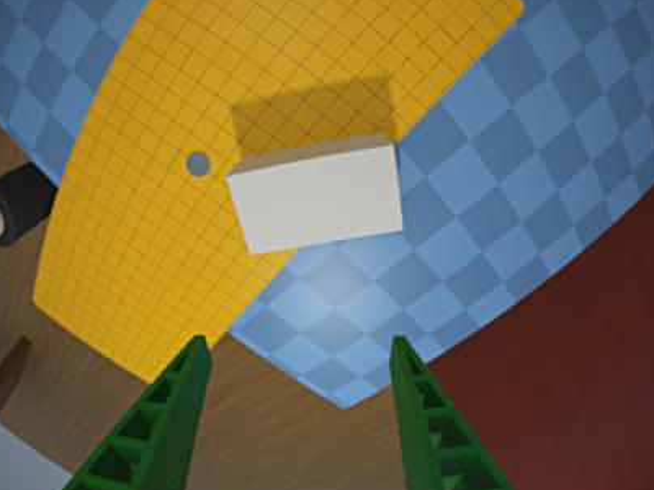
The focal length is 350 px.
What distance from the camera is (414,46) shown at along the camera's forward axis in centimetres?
25.7

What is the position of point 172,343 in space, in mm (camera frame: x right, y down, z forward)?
(-201, 128, 415)

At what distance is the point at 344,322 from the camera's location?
39.7cm

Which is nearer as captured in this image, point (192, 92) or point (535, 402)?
point (192, 92)

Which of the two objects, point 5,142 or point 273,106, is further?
point 5,142

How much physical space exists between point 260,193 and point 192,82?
0.123 m

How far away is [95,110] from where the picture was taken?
0.904 ft

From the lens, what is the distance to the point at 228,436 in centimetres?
189.1

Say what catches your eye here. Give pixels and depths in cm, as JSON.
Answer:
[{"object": "coin", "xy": [198, 164], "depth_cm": 30.4}, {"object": "box", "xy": [318, 193], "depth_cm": 26.6}]

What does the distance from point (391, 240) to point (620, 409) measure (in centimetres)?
44.7

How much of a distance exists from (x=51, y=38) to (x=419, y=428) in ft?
1.409

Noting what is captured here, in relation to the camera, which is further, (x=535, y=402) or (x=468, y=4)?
(x=535, y=402)

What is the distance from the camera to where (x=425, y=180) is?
31.7cm

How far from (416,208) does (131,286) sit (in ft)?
1.091

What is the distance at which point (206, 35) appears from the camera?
25.1cm

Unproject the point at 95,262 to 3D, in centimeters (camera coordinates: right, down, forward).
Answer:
(-27.6, 1.9, 35.7)

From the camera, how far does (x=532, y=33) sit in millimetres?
244

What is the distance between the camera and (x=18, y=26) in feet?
0.727
